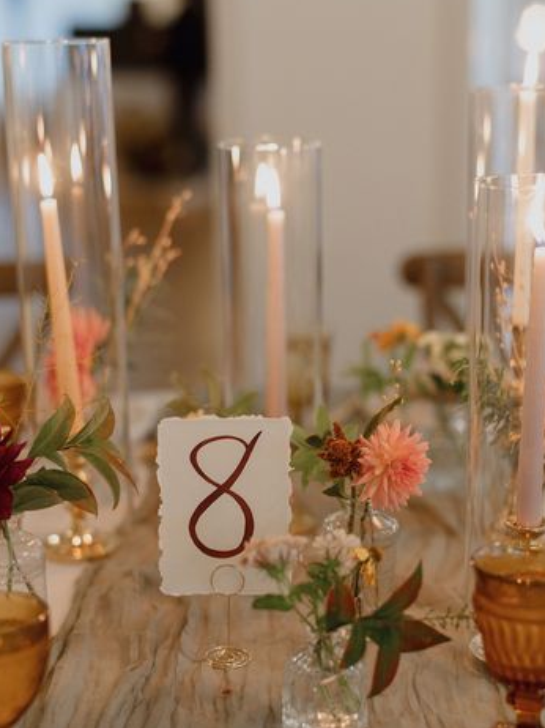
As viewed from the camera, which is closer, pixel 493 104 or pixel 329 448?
pixel 329 448

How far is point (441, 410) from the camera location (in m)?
1.67

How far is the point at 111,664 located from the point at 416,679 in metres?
0.27

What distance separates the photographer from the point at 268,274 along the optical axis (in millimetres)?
1460

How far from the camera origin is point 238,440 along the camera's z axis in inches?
43.9

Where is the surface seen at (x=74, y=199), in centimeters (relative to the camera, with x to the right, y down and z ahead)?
(-23, -19, 154)

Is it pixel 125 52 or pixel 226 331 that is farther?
pixel 125 52

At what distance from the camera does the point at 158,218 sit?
6840mm

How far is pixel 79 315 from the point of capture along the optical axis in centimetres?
156

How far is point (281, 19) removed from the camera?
327 centimetres

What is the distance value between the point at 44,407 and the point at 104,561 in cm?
22

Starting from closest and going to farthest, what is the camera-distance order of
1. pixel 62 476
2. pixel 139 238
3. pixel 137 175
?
1. pixel 62 476
2. pixel 139 238
3. pixel 137 175

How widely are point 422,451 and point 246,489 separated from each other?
0.50 ft

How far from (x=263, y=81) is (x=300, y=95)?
0.10 metres

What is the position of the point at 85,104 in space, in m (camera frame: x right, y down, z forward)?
(-0.21, -0.29, 1.51)

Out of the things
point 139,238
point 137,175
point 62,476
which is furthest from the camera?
point 137,175

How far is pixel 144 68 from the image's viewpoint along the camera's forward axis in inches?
304

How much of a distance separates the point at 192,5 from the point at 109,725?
715 cm

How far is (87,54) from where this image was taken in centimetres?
149

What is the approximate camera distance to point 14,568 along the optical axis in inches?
46.0

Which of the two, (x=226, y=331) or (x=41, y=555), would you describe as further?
(x=226, y=331)

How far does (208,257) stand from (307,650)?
5.70 metres

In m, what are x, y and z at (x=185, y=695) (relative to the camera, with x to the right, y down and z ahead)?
(-0.07, 0.27, 1.09)
